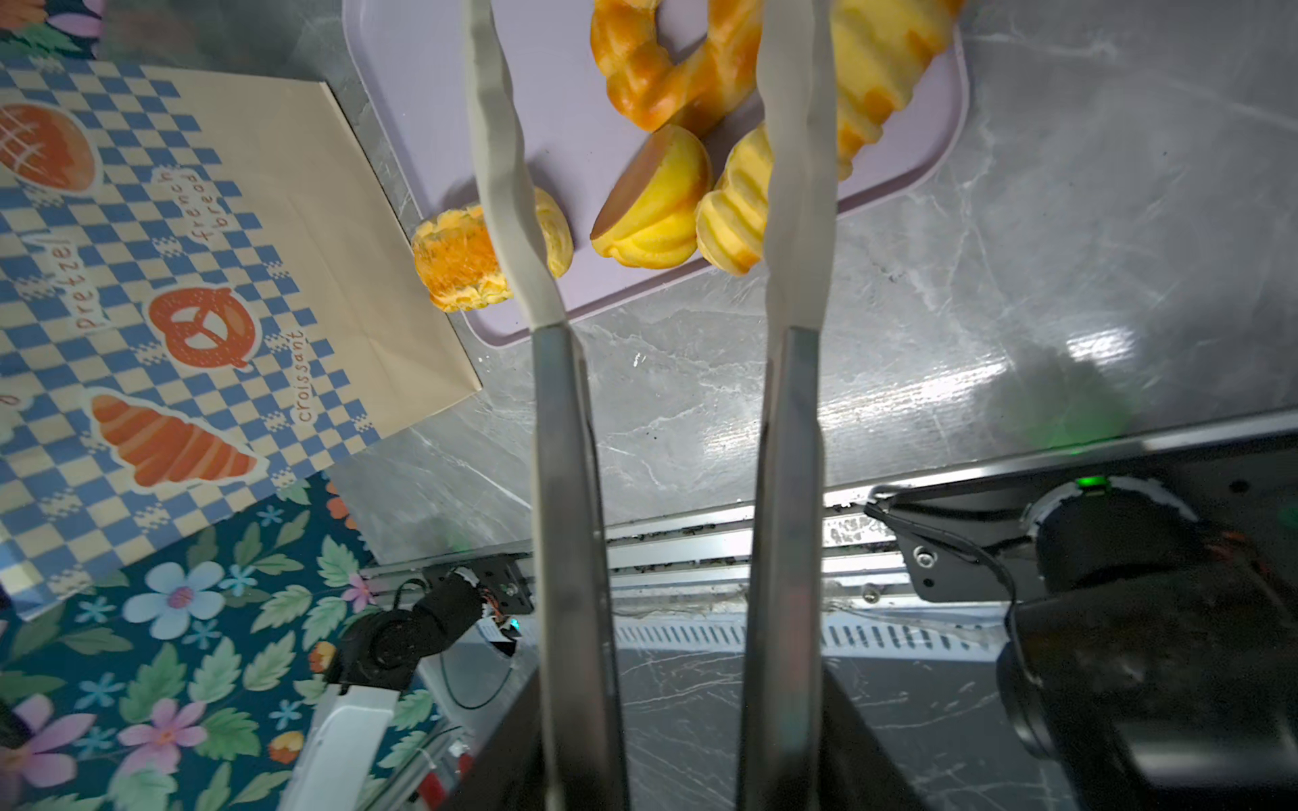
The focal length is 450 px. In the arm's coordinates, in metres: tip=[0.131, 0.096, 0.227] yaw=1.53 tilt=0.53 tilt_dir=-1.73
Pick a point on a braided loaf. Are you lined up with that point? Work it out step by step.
Braided loaf: pixel (687, 94)
Where the gripper would land: (859, 349)
Gap right in the picture ≈ -0.098 m
Gap up in the picture ≈ 0.123 m
Picture right, in the arm's axes = (cos(yaw), sin(yaw)) = (cos(1.53), sin(1.53)) = (0.041, 0.999)
Picture up, in the arm's axes = (-sin(yaw), cos(yaw)) = (-0.999, 0.041)
Move = gap right × picture right + gap up × picture up = -0.098 × (0.041, 0.999) + 0.123 × (-0.999, 0.041) = (-0.127, -0.093) m
Target = tip + move = (0.131, 0.096) + (-0.127, -0.093) = (0.004, 0.003) m
Distance to move = √((-0.127)² + (-0.093)²) = 0.157 m
Lined up (within 0.02 m)? 0.157 ≥ 0.02, so no
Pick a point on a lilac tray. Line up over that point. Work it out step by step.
Lilac tray: pixel (403, 35)
Where the gripper would land: (859, 349)
Gap right in the picture ≈ -0.347 m
Gap up in the picture ≈ 0.177 m
Picture right, in the arm's axes = (cos(yaw), sin(yaw)) = (cos(1.53), sin(1.53)) = (0.041, 0.999)
Picture up, in the arm's axes = (-sin(yaw), cos(yaw)) = (-0.999, 0.041)
Move = gap right × picture right + gap up × picture up = -0.347 × (0.041, 0.999) + 0.177 × (-0.999, 0.041) = (-0.191, -0.339) m
Target = tip + move = (0.131, 0.096) + (-0.191, -0.339) = (-0.060, -0.243) m
Distance to move = √((-0.191)² + (-0.339)²) = 0.389 m
Lined up already (within 0.02 m)? 0.389 ≥ 0.02, so no
